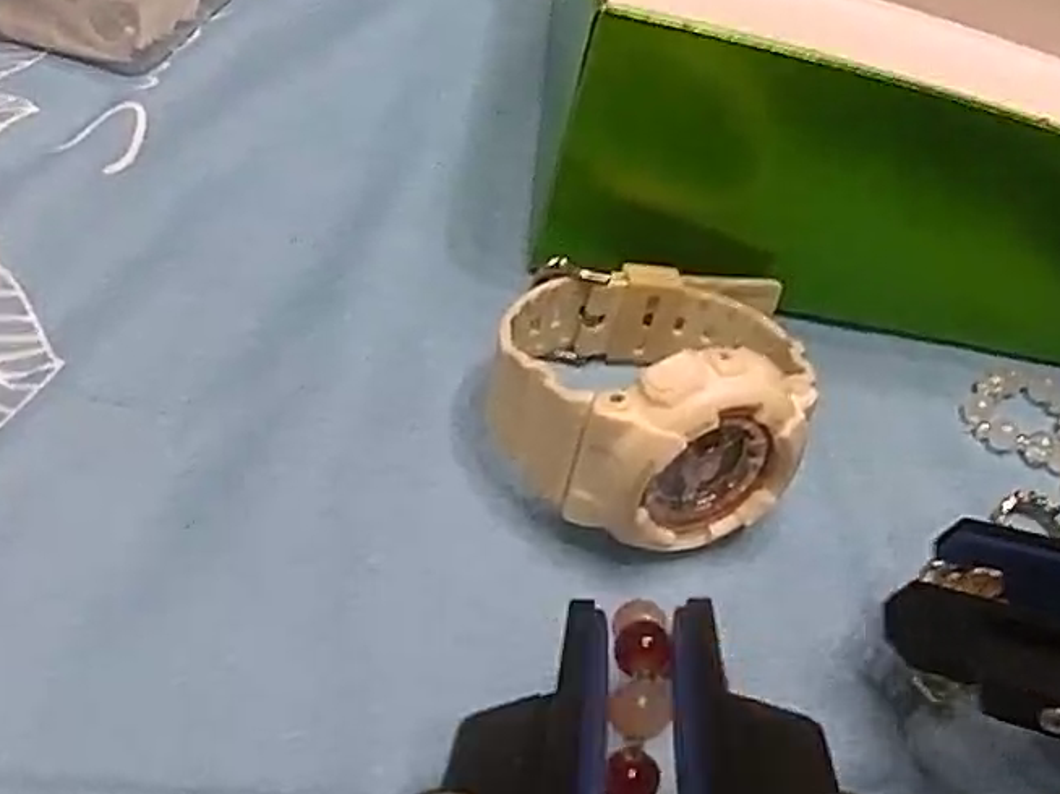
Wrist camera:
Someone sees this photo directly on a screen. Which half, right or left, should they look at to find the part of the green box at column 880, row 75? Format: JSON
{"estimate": "right"}
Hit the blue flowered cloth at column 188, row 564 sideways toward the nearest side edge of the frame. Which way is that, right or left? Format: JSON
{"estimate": "left"}
